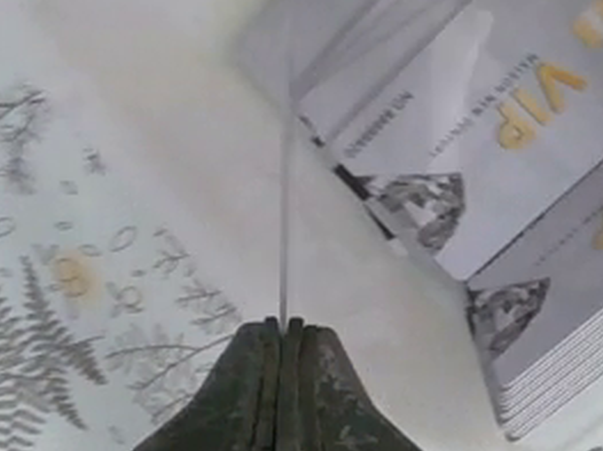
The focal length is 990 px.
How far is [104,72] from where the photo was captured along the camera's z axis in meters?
0.305

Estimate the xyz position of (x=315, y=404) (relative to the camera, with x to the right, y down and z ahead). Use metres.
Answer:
(0.001, 0.019, 0.106)

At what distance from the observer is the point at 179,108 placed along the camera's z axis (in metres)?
0.298

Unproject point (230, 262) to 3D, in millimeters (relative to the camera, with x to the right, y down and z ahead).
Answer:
(-22, 11, 301)

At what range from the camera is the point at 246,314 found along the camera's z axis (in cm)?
30.2

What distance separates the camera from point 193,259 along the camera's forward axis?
0.304 m

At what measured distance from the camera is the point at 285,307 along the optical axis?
296mm

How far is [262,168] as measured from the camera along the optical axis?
11.50 inches

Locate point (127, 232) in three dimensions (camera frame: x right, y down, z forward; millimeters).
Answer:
(-55, 2, 314)

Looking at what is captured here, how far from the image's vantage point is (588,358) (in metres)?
0.225

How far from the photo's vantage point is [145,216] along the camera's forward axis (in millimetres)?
310

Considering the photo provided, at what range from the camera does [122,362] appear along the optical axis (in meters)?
0.323

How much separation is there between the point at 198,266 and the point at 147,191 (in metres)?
0.029

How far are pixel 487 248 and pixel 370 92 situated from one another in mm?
53
